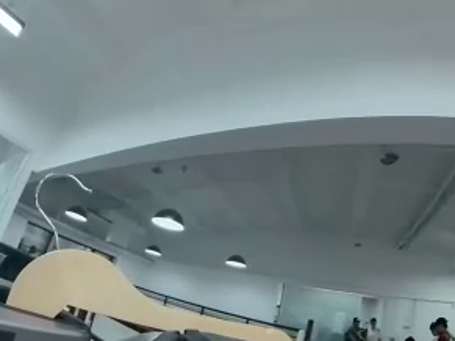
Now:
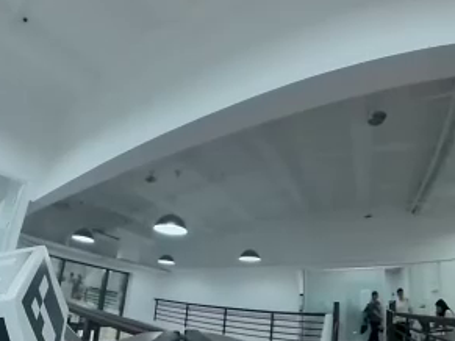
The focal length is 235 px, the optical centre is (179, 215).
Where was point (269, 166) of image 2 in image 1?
[274, 180]
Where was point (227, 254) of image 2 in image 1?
[215, 255]
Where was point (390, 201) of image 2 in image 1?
[380, 234]
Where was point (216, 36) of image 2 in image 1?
[258, 49]
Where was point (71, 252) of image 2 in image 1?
[59, 226]
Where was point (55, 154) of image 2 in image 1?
[67, 128]
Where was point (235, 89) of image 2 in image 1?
[272, 110]
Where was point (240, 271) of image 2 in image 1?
[223, 273]
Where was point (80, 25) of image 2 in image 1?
[119, 4]
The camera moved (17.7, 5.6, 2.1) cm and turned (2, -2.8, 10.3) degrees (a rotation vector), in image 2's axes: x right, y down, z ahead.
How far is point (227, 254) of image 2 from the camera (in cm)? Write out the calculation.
In image 1: (215, 255)
Lens distortion: small
Corrected for the turn = (215, 255) rotated by (-2, 2.8, -10.3) degrees = (234, 256)
Disparity in x = 234 - 227 = 7 px, too small to triangulate
Estimated depth ≈ 628.4 cm
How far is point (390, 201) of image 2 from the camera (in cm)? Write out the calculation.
In image 1: (380, 234)
Lens distortion: too large to triangulate
Estimated depth ≈ 404.3 cm
